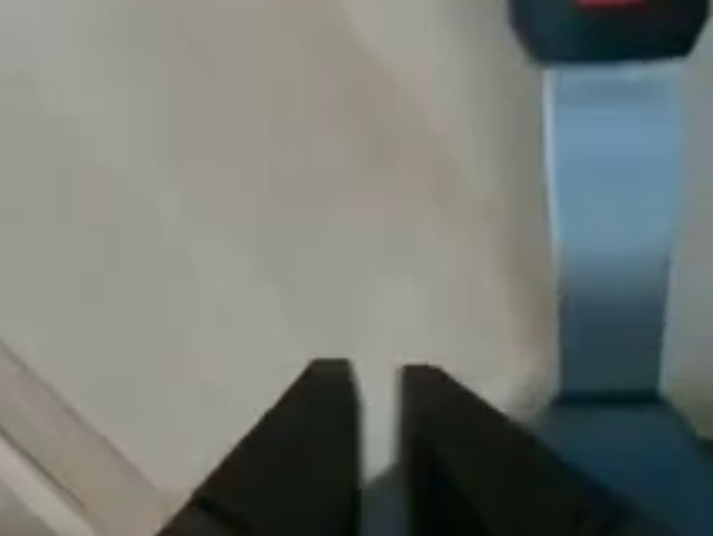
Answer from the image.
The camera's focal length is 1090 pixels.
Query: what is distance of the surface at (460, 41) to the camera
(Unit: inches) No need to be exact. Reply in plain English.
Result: Looks like 7 in.
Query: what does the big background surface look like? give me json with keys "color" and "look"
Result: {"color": "beige", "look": "plain and blurry"}
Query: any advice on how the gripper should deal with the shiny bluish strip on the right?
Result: approach it slowly and avoid bumping it, since it's not clear whether it's fixed in place.
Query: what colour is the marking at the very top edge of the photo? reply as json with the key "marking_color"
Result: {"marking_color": "red"}
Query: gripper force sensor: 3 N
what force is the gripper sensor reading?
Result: 3 N
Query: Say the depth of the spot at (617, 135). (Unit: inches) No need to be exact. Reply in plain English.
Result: Close to 6 in.
